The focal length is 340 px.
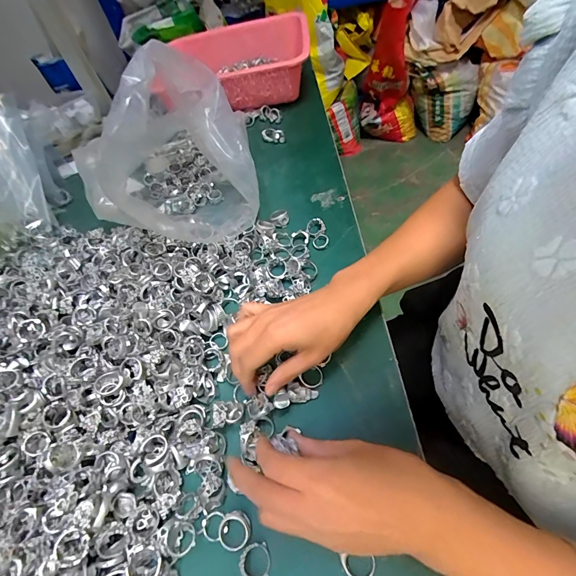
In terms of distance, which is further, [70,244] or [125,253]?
[70,244]

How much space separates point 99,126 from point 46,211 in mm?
215

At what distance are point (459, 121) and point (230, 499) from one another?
1837 mm

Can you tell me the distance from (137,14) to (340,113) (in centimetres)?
94.3

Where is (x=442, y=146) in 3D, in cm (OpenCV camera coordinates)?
(73.6, -67.6, 162.4)

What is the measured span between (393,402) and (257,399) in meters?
0.127

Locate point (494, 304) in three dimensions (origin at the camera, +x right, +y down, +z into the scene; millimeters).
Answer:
(128, 10, 212)

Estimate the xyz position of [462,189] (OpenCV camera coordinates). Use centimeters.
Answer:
(17.8, -10.1, 34.5)

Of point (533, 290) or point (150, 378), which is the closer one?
point (533, 290)

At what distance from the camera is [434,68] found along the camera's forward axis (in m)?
1.510

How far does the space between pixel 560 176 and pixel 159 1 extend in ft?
5.901

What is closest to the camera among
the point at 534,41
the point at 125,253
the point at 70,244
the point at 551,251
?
the point at 551,251

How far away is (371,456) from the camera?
0.706ft

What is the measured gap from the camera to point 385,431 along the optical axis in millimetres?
300

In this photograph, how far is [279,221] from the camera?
0.453 metres

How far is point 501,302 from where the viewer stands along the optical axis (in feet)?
0.674

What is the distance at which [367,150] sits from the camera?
1687 millimetres

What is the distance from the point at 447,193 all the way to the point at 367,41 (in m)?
1.755

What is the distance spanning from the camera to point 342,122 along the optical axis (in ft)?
5.311

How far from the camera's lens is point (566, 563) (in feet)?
0.617

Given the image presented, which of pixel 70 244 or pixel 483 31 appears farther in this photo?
pixel 483 31

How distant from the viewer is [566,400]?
16.9 centimetres

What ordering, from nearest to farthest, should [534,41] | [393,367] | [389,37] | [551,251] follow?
[551,251], [534,41], [393,367], [389,37]
